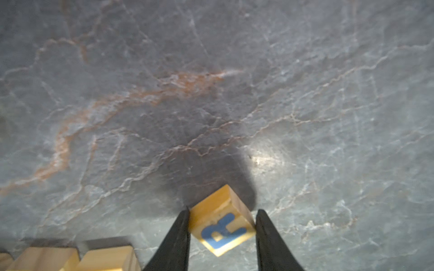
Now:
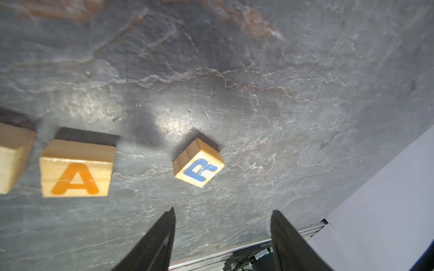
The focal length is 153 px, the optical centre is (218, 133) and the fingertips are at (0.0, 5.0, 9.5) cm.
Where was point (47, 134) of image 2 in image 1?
[84, 247]
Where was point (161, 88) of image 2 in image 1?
[139, 186]
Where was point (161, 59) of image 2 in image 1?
[125, 164]
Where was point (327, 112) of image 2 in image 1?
[418, 103]
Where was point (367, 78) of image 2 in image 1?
out of view
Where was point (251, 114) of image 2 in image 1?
[257, 167]
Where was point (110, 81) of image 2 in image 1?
[100, 197]
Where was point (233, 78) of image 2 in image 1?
[203, 144]
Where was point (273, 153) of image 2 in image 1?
[338, 200]
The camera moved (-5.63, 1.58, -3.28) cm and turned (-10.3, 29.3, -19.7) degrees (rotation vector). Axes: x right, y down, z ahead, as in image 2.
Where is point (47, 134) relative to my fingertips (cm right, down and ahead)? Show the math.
Same point in image 1: (84, 247)
Lens distortion: small
With the camera's turn undone = (84, 247) rotated by (10.3, -29.3, 19.7) degrees = (-243, 196)
Parallax in x = -243 - 47 = -290 px
Pixels from centre = -243 - 218 = -461 px
Depth = (focal length * move right - pixels from centre * move ahead) / parallax = (153 * (-5.63) - (-461) * (-3.28)) / (-290) = (-861.39 - 1512.08) / (-290) = -2373.47 / (-290) = 8.2 cm
Right of the camera = (x - centre x) * depth / focal length = (47 - 218) * 8.2 / 153 = -9.2 cm
Down from the camera = (y - centre y) * depth / focal length = (134 - 133) * 8.2 / 153 = 0.1 cm
Offset = (right, down, depth) - fingertips = (-9.2, 0.1, 8.2) - (0.0, 5.0, 9.5) = (-9.2, -4.9, -1.3) cm
Between the fingers? no
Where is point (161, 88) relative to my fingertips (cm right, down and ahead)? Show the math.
Same point in image 1: (139, 186)
Lens distortion: small
With the camera's turn undone = (139, 186) rotated by (10.3, -29.3, 19.7) degrees = (-26, 115)
Parallax in x = -26 - 161 = -187 px
Pixels from centre = -26 - 218 = -244 px
Depth = (focal length * move right - pixels from centre * move ahead) / parallax = (153 * (-5.63) - (-244) * (-3.28)) / (-187) = (-861.39 - 800.32) / (-187) = -1661.71 / (-187) = 8.9 cm
Right of the camera = (x - centre x) * depth / focal length = (161 - 218) * 8.9 / 153 = -3.3 cm
Down from the camera = (y - centre y) * depth / focal length = (88 - 133) * 8.9 / 153 = -2.6 cm
Offset = (right, down, depth) - fingertips = (-3.3, -2.6, 8.9) - (0.0, 5.0, 9.5) = (-3.3, -7.6, -0.6) cm
Between the fingers? no
